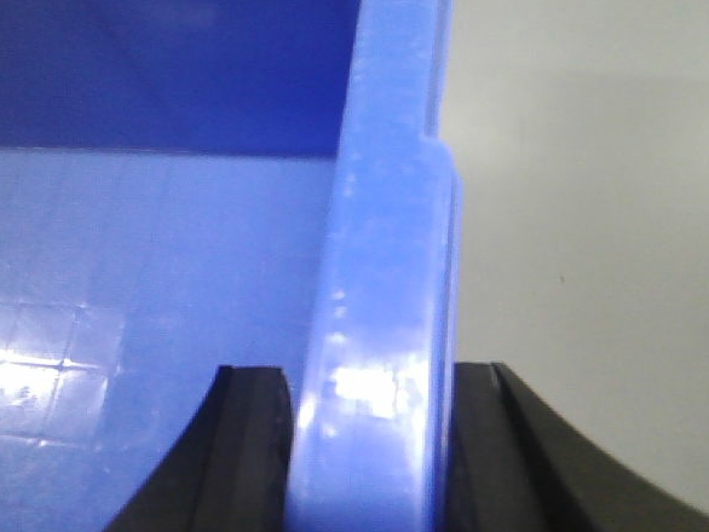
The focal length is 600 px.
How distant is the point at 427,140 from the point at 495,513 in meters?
0.060

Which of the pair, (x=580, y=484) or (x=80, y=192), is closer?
(x=580, y=484)

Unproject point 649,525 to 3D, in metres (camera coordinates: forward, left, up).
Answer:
(0.066, -0.032, -0.028)

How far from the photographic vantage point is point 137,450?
267 millimetres

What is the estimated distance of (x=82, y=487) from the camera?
0.866 feet

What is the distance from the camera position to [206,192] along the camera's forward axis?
306mm

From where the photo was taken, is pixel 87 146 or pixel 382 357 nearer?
pixel 382 357

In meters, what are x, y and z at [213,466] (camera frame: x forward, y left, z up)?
(0.084, 0.020, -0.028)

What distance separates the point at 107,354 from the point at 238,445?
0.221 metres

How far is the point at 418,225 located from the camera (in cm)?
9.8

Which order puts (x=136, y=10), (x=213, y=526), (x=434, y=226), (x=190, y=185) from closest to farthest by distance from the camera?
(x=213, y=526), (x=434, y=226), (x=136, y=10), (x=190, y=185)

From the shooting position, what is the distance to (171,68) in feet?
0.852

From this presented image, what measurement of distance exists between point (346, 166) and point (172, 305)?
0.207 metres

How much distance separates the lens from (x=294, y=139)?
295mm

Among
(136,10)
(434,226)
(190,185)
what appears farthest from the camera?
(190,185)

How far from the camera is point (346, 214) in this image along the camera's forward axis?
0.100 m

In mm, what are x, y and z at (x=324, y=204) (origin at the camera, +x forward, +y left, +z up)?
(294, 15, 30)

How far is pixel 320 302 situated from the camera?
0.313 ft

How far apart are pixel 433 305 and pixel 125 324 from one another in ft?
0.765

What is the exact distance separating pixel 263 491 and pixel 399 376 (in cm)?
2.5

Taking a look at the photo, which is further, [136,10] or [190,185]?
[190,185]

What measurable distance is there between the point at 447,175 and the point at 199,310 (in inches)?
8.19

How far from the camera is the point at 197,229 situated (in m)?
0.299
